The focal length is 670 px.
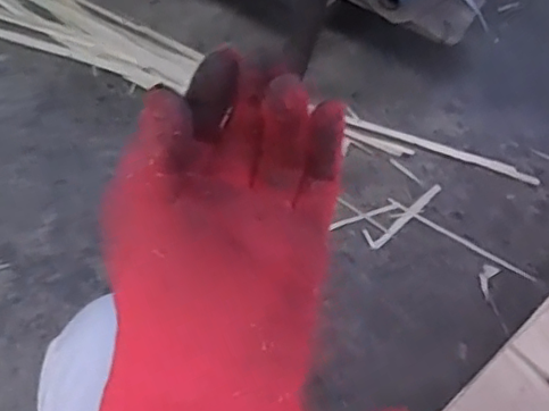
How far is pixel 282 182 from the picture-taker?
0.943 ft

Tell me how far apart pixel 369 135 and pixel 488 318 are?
0.372m

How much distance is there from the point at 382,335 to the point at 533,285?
260mm

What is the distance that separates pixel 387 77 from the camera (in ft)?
4.373

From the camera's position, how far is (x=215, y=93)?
0.271 meters

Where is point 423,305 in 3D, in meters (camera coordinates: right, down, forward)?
(0.226, 0.153, 1.020)

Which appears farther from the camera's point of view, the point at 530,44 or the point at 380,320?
the point at 530,44

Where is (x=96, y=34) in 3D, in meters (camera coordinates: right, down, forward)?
(-0.351, -0.337, 1.304)

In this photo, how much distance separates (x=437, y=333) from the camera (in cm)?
99.9

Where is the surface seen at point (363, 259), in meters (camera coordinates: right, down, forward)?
(0.141, 0.086, 1.065)

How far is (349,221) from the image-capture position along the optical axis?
1098 mm

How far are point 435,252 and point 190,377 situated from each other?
90.6 centimetres

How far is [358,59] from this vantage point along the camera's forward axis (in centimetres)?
136.6

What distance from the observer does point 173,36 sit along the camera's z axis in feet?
4.423

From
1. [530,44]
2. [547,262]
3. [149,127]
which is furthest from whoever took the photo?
[530,44]

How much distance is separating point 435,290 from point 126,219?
0.873 metres

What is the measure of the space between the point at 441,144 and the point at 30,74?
77.4 centimetres

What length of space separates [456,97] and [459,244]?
35.9 centimetres

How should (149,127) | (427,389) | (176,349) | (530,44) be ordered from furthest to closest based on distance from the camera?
(530,44) > (427,389) > (149,127) > (176,349)

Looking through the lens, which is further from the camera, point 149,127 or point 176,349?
point 149,127

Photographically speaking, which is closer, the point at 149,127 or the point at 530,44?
the point at 149,127

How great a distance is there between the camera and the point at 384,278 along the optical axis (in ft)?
3.439

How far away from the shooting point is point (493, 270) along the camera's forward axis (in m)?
1.063
